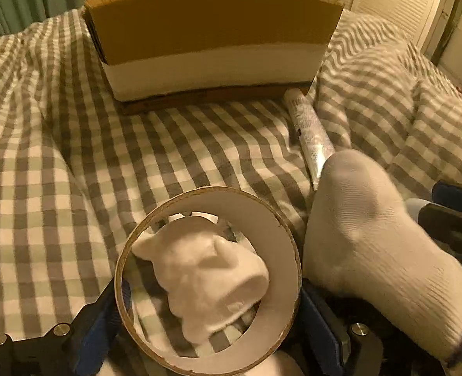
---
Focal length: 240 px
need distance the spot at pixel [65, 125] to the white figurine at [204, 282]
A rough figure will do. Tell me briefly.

Just about 0.18 meters.

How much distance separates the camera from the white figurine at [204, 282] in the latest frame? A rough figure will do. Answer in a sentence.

It's 0.10 meters away.

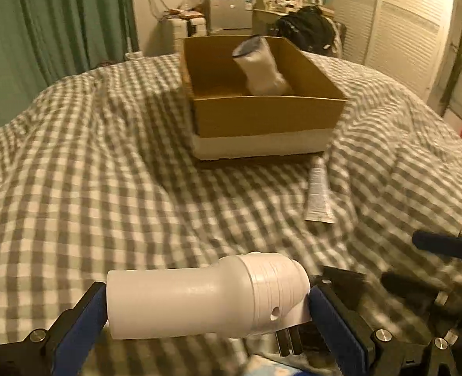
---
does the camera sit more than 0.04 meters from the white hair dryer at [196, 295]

yes

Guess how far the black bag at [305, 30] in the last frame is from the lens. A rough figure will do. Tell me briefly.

Estimated at 1.21 meters.

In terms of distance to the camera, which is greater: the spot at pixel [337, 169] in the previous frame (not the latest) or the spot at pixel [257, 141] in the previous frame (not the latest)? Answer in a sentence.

The spot at pixel [257, 141] in the previous frame (not the latest) is more distant.

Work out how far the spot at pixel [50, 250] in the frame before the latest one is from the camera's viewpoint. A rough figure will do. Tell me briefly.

Estimated at 0.10 meters.

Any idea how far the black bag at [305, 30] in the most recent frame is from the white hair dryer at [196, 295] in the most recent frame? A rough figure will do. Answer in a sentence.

The distance is about 1.60 meters.

